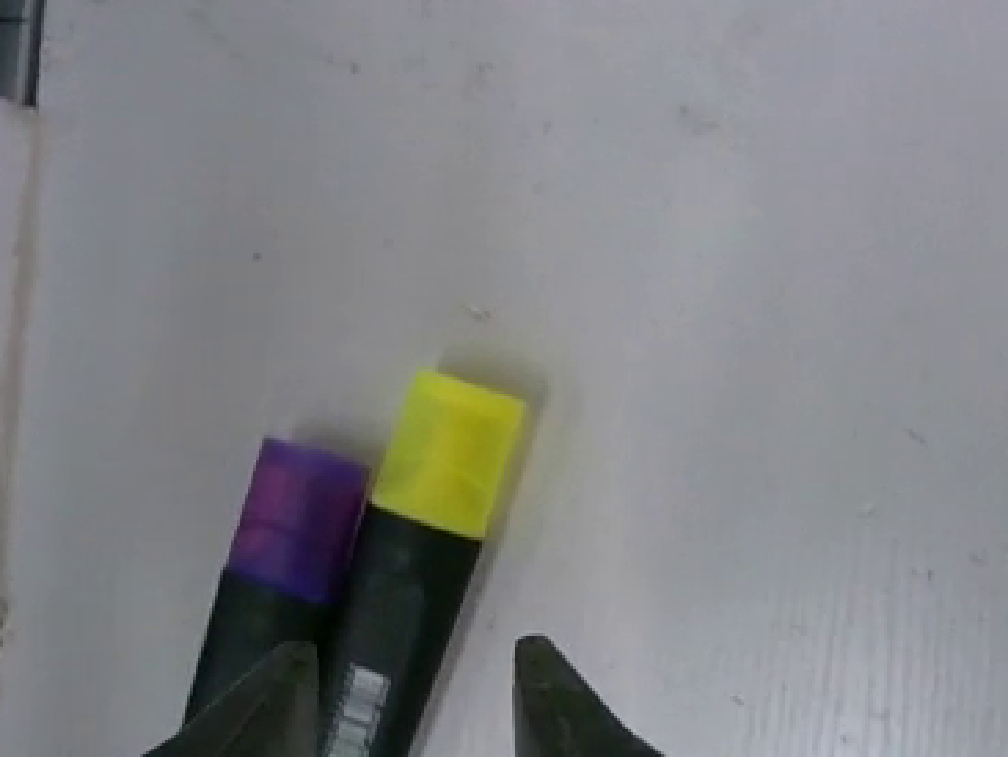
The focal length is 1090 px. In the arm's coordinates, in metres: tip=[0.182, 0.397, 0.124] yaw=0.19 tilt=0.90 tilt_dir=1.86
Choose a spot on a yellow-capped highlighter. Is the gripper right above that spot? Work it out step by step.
Yellow-capped highlighter: at (450, 444)
Going straight down, the gripper lands at: (491, 614)
Offset right in the picture ≈ -0.007 m
Offset up in the picture ≈ 0.038 m
Picture right, in the arm's axes = (cos(yaw), sin(yaw)) = (cos(0.19), sin(0.19)) = (0.982, 0.189)
Picture up, in the arm's axes = (-sin(yaw), cos(yaw)) = (-0.189, 0.982)
Move = offset right × picture right + offset up × picture up = -0.007 × (0.982, 0.189) + 0.038 × (-0.189, 0.982) = (-0.014, 0.036) m
Target = tip + move = (0.182, 0.397) + (-0.014, 0.036) = (0.168, 0.433) m
Length of the move = √((-0.014)² + 0.036²) = 0.039 m
Lined up (within 0.02 m)? 0.039 ≥ 0.02, so no
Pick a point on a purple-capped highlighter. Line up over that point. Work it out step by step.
Purple-capped highlighter: at (304, 516)
Going straight down, the gripper lands at: (491, 614)
Offset right in the picture ≈ -0.039 m
Offset up in the picture ≈ 0.023 m
Picture right, in the arm's axes = (cos(yaw), sin(yaw)) = (cos(0.19), sin(0.19)) = (0.982, 0.189)
Picture up, in the arm's axes = (-sin(yaw), cos(yaw)) = (-0.189, 0.982)
Move = offset right × picture right + offset up × picture up = -0.039 × (0.982, 0.189) + 0.023 × (-0.189, 0.982) = (-0.043, 0.015) m
Target = tip + move = (0.182, 0.397) + (-0.043, 0.015) = (0.139, 0.412) m
Length of the move = √((-0.043)² + 0.015²) = 0.046 m
Lined up before moving (within 0.02 m)? 0.046 ≥ 0.02, so no
